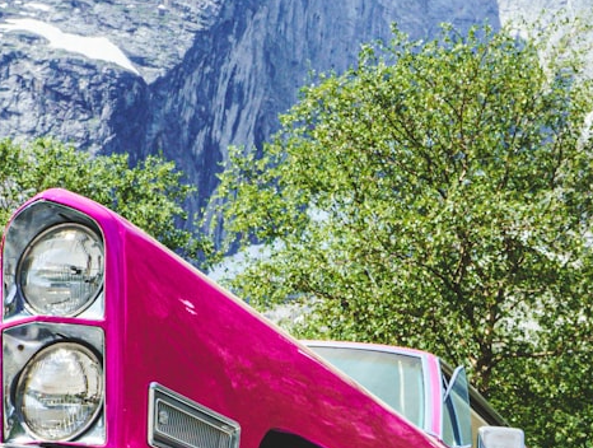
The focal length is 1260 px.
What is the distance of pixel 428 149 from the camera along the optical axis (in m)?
25.3

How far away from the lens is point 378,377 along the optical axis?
13.6 feet

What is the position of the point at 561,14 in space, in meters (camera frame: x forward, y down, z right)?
(28.07, -4.61, 5.86)

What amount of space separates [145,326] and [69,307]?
145 mm

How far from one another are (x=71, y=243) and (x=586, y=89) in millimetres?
25467

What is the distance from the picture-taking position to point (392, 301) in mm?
19543

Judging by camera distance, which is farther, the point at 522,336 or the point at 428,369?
the point at 522,336

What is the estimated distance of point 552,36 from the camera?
91.0 ft

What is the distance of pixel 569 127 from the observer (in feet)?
87.7

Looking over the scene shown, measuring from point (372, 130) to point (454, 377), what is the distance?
70.3ft

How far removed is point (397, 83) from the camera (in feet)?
84.0

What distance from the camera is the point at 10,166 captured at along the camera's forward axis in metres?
36.4

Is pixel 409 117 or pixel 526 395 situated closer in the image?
pixel 526 395

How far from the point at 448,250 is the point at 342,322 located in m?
2.05

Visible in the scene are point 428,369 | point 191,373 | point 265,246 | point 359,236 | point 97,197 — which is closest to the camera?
point 191,373

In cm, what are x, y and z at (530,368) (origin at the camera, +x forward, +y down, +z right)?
(2036, 235, 381)

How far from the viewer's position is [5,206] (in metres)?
35.7

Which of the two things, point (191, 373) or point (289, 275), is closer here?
point (191, 373)

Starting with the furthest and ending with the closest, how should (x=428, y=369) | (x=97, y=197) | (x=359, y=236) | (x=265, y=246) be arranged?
(x=97, y=197), (x=265, y=246), (x=359, y=236), (x=428, y=369)

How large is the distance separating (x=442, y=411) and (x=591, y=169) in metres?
22.5

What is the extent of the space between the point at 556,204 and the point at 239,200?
8.15 meters

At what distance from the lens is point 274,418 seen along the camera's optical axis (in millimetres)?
2618

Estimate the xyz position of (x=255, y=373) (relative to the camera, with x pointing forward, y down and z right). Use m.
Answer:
(2.58, 0.31, -0.08)
